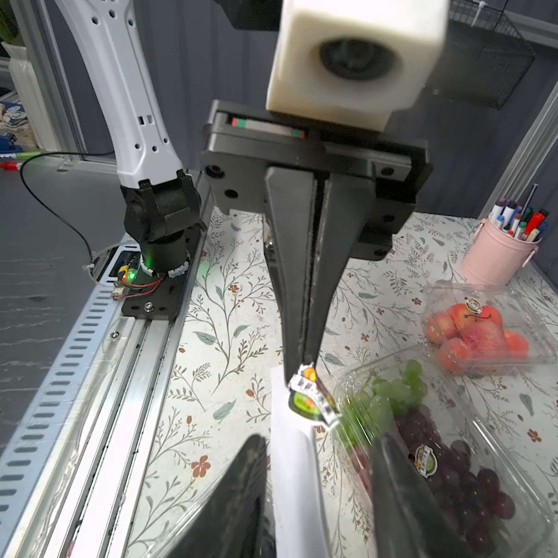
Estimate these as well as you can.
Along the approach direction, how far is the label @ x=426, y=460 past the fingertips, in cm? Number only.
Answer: 11.4
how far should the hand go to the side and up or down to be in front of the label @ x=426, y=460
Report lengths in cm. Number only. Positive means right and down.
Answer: [8.7, 16.8]
